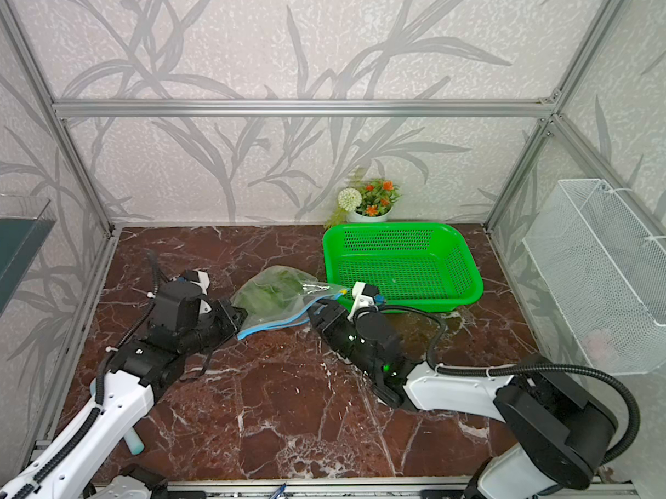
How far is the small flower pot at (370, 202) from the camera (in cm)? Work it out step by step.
Actual size ≈ 11.8 cm
Endpoints: (364, 182), (377, 223)
Size in pixels = √((377 - 364)² + (223 - 182)²) = 43 px
Focal length ≈ 400 px
Depth = focal length × actual size / size in pixels = 400 × 11.8 / 43 = 109.8 cm
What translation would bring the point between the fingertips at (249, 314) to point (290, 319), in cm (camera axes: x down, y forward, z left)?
1.1, 1.0, -8.1
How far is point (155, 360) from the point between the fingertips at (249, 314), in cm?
25.9
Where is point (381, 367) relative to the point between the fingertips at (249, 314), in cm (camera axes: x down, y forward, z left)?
7.4, -11.7, -22.9
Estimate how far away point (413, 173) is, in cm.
113.9
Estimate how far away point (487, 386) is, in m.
0.516
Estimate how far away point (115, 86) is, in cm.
93.8
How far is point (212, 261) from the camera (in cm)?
113.9
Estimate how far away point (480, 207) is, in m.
1.231
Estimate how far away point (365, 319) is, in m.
0.680
